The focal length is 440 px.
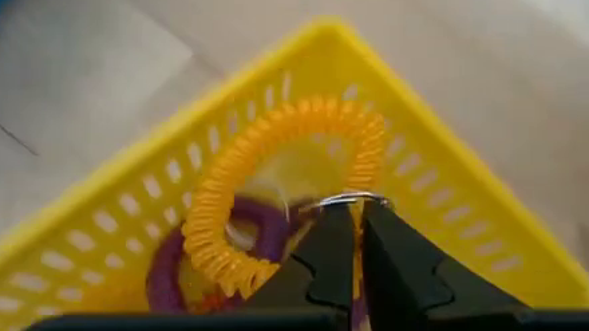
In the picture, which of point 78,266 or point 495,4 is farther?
point 495,4

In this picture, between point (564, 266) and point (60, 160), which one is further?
point (60, 160)

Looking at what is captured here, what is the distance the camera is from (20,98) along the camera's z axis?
160 mm

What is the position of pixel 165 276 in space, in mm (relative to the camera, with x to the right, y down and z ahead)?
(-38, 33, 134)

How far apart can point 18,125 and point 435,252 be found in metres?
0.15

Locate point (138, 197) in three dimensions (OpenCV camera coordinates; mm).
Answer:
(-41, 8, 117)

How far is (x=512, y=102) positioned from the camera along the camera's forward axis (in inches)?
7.80

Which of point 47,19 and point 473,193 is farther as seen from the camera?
point 47,19

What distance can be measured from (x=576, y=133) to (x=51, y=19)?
0.23 m

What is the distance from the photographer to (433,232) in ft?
0.48

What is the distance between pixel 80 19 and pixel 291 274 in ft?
0.50

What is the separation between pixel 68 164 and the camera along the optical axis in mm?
157

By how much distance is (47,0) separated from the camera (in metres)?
0.17

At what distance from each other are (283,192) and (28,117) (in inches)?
3.74

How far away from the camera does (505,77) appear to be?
20.1cm

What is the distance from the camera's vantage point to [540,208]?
18.5 centimetres

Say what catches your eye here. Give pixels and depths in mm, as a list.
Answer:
- yellow basket (454,162): 121 mm

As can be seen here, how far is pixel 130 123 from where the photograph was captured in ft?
0.54
